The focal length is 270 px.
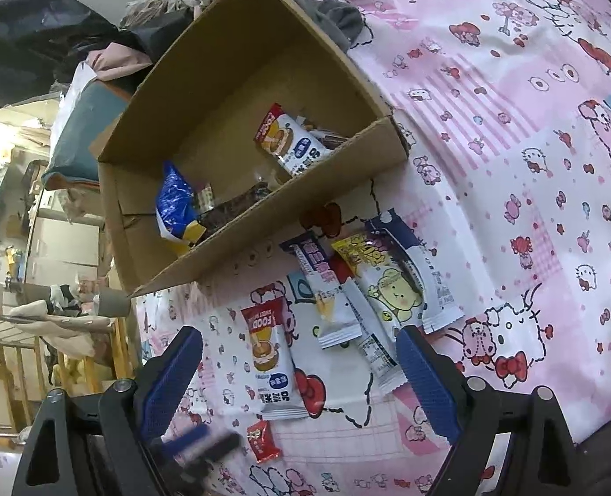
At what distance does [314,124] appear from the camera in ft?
0.734

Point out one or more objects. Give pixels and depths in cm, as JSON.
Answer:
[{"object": "matching cake packet", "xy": [290, 144], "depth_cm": 20.5}, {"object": "small red sachet", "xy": [262, 440], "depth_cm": 19.8}, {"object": "round cake", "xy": [272, 359], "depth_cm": 20.9}, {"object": "brown cardboard box", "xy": [239, 109], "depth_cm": 26.3}, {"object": "crumpled blue bag", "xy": [175, 203], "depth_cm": 26.2}, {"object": "pink cartoon-print cloth", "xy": [507, 148], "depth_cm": 13.4}]

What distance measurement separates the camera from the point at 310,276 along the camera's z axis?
0.607 ft

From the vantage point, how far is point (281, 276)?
0.242 metres

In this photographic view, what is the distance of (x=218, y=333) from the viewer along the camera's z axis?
10.70 inches

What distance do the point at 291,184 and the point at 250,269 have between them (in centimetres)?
14.9

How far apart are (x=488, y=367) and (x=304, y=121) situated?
24.1 cm

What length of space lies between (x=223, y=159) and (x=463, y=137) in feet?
0.777

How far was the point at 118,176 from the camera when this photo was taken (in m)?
0.270

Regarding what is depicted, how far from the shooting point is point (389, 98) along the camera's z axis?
19.9 cm

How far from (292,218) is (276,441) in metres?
0.204

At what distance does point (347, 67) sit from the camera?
11.2 cm

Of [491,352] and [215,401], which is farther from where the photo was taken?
[215,401]

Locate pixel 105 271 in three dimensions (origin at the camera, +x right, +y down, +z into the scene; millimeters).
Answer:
(-1814, 203, 1967)

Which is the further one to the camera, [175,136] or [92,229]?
[92,229]

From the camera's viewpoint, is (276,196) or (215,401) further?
(215,401)

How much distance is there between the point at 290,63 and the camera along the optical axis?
0.228 m

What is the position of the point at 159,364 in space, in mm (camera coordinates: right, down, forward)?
(-51, 40, 78)
